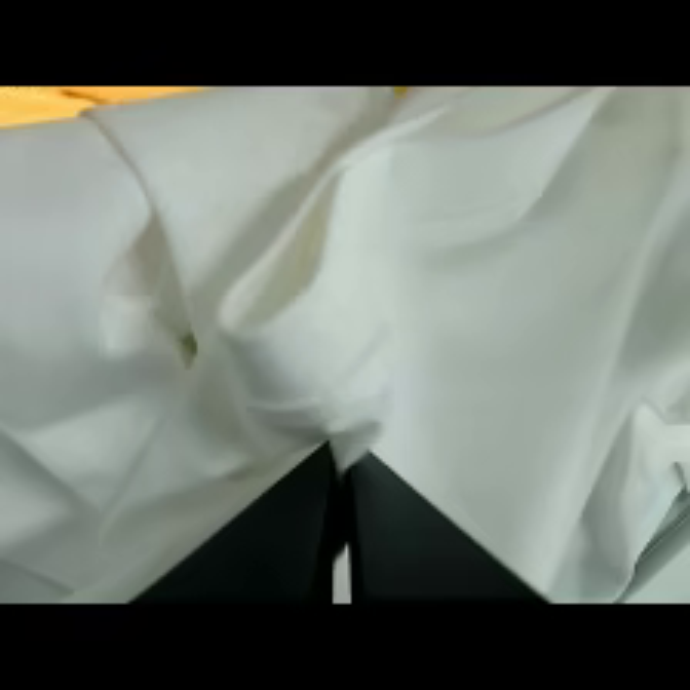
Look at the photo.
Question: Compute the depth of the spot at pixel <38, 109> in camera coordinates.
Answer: That's 15.2 centimetres.

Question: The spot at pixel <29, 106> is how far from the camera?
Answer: The spot at pixel <29, 106> sits about 15.0 centimetres away.

